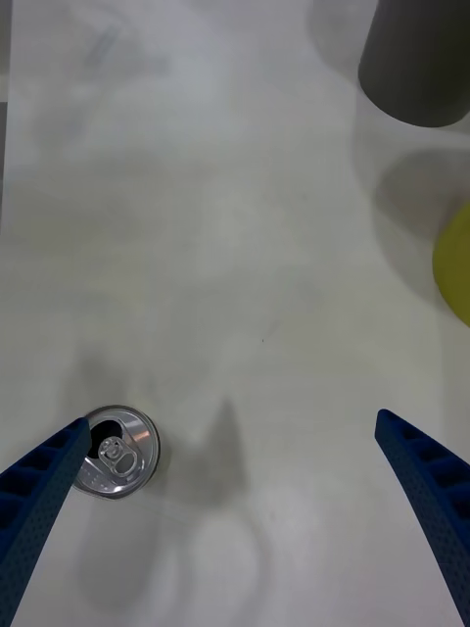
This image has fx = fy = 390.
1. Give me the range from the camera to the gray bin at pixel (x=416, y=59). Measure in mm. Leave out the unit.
405
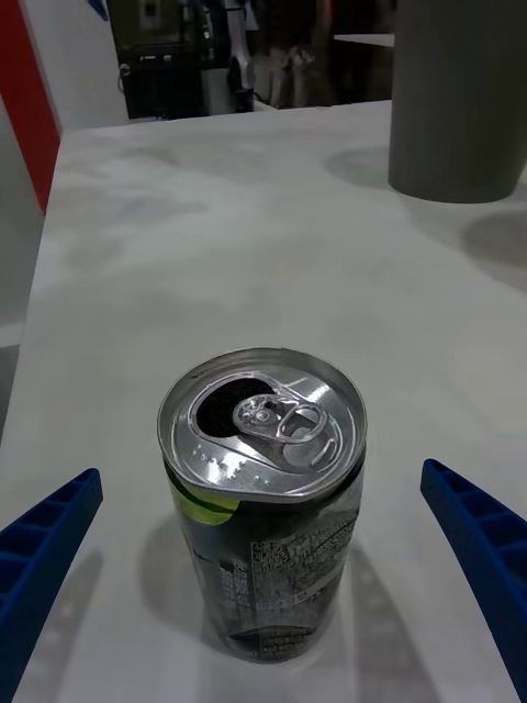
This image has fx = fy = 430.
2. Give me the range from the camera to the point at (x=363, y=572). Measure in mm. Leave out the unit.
176
